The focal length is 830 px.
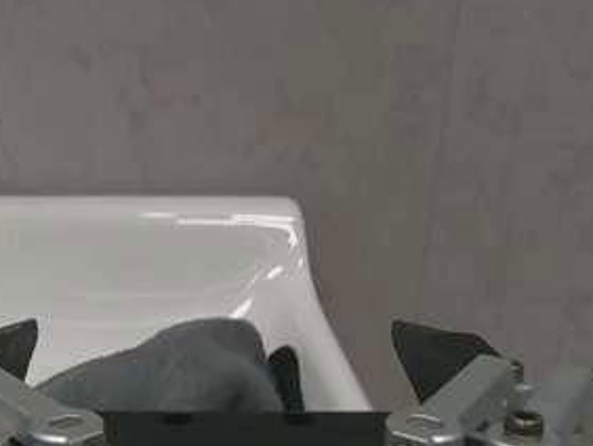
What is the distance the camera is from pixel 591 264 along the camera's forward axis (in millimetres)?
495

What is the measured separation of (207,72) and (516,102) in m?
0.165

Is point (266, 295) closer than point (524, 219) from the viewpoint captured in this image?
Yes

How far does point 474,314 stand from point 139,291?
7.82 inches

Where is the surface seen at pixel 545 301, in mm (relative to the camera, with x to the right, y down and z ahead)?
(140, 44, 496)

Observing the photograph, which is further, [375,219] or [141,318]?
[375,219]

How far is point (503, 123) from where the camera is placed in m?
0.449

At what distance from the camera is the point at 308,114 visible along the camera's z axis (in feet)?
1.379

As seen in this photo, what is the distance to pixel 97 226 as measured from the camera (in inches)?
15.70

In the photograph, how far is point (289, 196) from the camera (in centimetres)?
43.4

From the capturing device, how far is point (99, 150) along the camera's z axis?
39.9 cm

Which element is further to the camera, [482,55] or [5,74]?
[482,55]

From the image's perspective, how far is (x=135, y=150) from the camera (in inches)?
15.89

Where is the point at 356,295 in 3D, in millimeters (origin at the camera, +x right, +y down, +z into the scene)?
(31, 39, 465)

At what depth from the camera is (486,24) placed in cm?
42.7

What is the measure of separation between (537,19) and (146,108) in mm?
205

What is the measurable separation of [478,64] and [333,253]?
0.124 meters

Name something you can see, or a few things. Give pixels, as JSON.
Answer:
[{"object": "towel", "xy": [169, 367]}]
